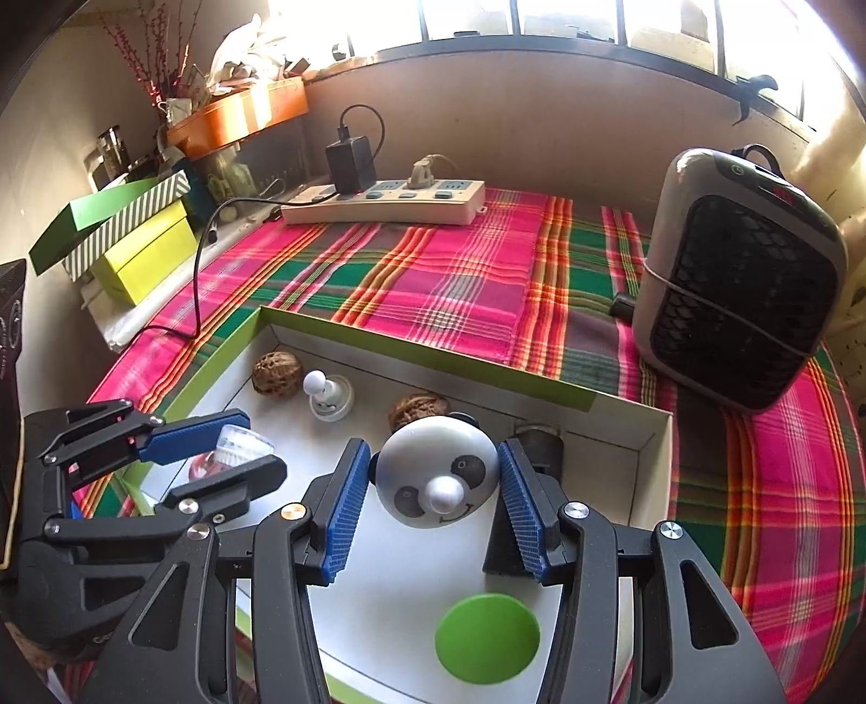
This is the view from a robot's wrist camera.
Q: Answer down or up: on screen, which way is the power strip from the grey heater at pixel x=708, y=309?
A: Up
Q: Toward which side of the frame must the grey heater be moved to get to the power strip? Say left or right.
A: Left
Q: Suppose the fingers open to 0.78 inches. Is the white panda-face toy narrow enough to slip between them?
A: No
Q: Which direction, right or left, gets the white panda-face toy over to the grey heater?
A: Right
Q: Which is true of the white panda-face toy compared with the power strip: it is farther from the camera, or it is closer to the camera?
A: Closer
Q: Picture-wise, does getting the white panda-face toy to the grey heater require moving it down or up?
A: Up
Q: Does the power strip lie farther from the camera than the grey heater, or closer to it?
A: Farther
